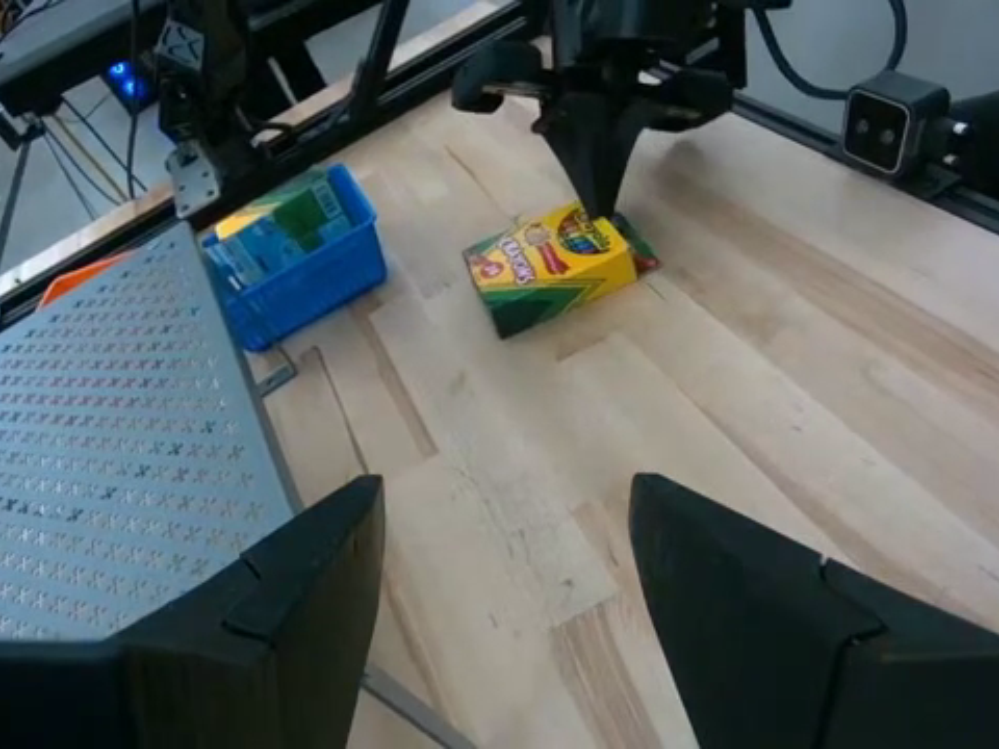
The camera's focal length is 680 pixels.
From the point of view of a person staring straight into this camera, is the blue basket at pixel (340, 271) toward their left or right?
Answer: Right.
Of the right or left border of the picture, which does the blue basket at pixel (340, 271) sit away from?
Answer: Right.
